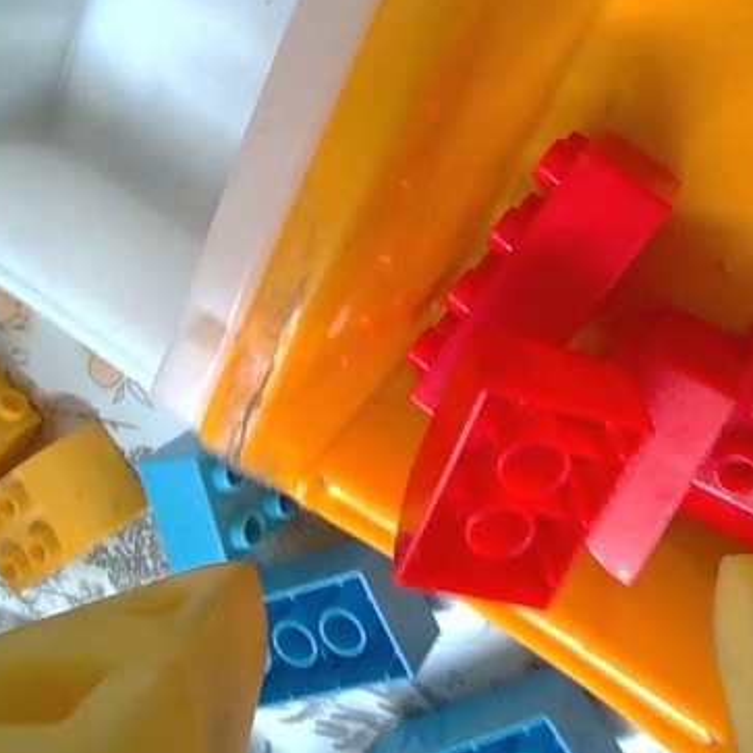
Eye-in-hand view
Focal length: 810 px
1. Which direction must the red lego @ column 536, row 432 be moved, horizontally, to be centred in the photograph?
Left.
2. Is the red lego @ column 536, row 432 narrow enough to fit between gripper fingers opened all the way to 2.1 cm?
Nope.
